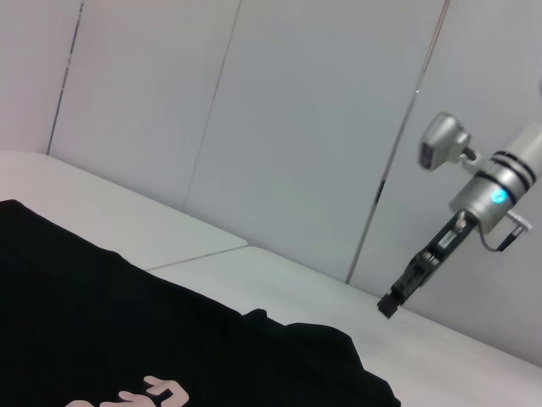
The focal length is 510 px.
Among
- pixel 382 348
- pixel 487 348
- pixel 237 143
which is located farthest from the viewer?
pixel 237 143

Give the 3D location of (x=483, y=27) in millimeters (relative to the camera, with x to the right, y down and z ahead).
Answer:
(346, -285, 827)

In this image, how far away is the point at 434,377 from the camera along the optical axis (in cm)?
64.8

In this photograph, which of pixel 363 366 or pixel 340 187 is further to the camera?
pixel 340 187

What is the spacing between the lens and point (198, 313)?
1.956 feet

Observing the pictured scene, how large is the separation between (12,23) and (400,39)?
73.1 cm

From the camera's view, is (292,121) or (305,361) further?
(292,121)

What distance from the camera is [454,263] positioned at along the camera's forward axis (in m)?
0.87

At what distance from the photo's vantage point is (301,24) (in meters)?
0.94

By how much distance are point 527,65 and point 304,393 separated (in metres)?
0.62

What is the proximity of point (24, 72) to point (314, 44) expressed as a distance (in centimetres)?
59.5

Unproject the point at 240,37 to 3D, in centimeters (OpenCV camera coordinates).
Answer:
(-4.6, -32.5, 99.4)

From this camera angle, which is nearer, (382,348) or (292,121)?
(382,348)

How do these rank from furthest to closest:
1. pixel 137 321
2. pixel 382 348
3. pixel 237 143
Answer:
pixel 237 143
pixel 382 348
pixel 137 321

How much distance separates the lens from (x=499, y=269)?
0.84 m

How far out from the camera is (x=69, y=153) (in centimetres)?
117.5

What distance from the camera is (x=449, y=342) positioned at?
2.619ft

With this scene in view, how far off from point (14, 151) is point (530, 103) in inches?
39.47

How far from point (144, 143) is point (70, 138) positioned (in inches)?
7.67

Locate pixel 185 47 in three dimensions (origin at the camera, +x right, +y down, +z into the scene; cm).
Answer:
(-16.0, -32.2, 104.1)

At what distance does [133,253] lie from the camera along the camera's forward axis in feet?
2.47

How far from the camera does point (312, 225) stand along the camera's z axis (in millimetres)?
965

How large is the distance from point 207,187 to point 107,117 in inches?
11.11
